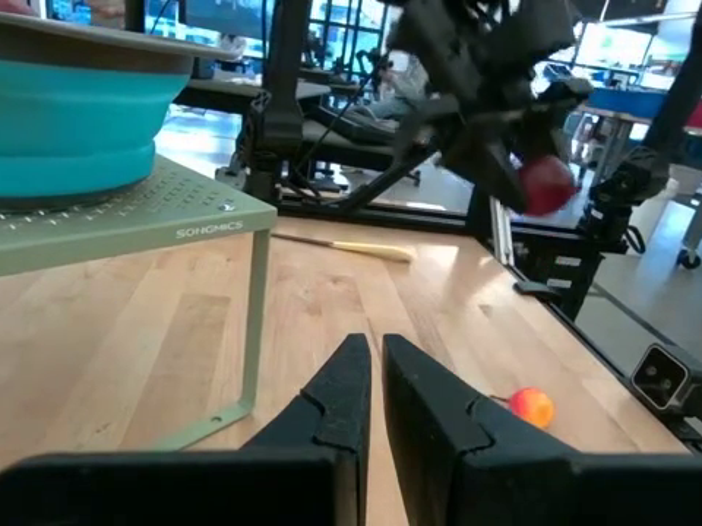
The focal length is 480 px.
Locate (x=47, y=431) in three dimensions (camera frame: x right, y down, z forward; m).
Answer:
(-0.190, 0.106, 0.284)

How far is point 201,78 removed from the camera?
121.0 cm

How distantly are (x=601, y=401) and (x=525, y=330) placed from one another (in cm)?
11.8

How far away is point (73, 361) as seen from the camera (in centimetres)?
34.9

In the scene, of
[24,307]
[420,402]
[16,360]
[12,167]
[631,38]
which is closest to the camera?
[420,402]

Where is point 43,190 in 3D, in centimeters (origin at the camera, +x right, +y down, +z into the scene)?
(-13.6, -3.2, 20.2)

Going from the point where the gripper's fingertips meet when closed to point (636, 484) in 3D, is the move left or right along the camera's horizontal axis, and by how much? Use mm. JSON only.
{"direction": "right", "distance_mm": 17}

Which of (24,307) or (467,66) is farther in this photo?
(24,307)

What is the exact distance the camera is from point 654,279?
3.69m

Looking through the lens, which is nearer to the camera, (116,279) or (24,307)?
(24,307)

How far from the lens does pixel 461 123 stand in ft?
1.14

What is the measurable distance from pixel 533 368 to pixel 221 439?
295 mm

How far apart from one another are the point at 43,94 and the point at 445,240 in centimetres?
66.4

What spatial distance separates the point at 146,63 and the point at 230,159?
766mm

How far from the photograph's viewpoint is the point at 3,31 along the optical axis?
0.498ft

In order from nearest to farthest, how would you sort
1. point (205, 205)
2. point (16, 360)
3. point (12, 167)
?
point (12, 167) → point (205, 205) → point (16, 360)

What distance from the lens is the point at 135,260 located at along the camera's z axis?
52.2 centimetres

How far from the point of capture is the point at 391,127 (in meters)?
1.18

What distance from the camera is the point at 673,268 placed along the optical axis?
403.1cm

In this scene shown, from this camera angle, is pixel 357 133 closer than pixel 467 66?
No

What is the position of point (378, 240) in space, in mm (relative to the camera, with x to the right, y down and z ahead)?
(40, -34, 727)

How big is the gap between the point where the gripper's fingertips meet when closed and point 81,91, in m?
0.16

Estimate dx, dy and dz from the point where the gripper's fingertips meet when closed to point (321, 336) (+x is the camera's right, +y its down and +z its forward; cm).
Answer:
(-3.3, 4.9, 33.2)

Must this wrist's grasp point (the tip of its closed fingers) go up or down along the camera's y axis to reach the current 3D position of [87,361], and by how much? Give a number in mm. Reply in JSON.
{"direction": "down", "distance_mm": 56}

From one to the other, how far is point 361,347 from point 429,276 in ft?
1.75

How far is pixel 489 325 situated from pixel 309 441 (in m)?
0.49

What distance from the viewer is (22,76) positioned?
0.16m
